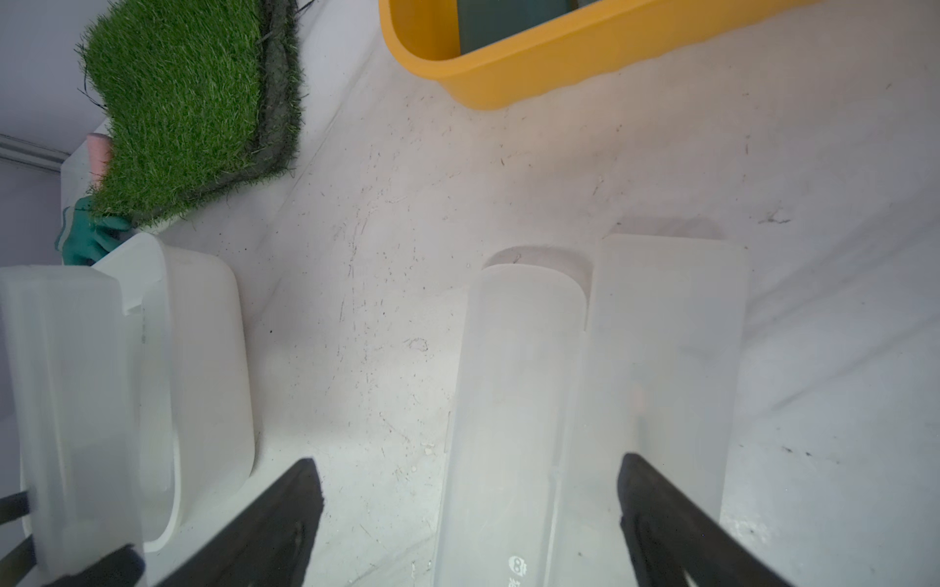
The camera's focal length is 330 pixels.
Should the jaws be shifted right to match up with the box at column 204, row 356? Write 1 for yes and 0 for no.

0

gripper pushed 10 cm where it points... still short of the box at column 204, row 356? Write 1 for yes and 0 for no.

1

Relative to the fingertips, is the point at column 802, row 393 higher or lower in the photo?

higher

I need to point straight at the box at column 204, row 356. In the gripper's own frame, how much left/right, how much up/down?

left 23.1 cm, then down 9.3 cm

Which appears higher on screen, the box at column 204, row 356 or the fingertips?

the box at column 204, row 356

